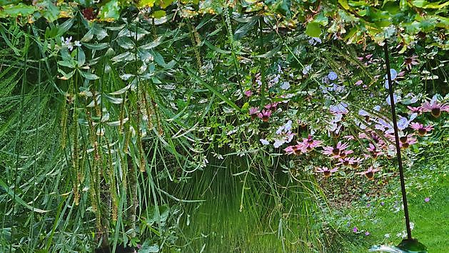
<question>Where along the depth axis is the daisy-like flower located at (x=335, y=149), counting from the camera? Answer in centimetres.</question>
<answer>That's 301 cm.</answer>
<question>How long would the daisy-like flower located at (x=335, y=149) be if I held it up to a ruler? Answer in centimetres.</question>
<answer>I'd guess 9 cm.</answer>
